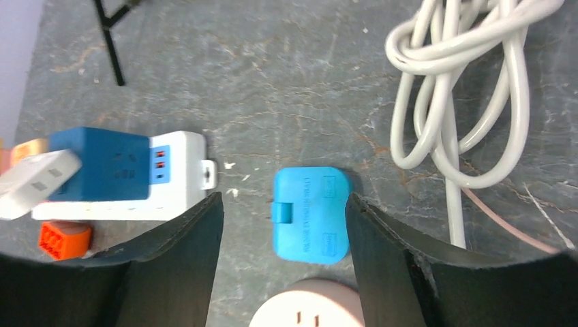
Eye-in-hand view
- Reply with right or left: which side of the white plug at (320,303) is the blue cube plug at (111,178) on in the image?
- left
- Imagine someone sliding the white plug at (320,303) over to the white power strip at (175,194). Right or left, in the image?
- left
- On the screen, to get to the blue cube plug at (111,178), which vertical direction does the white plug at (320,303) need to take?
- up
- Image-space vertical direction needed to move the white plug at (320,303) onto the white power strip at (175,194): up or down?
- up
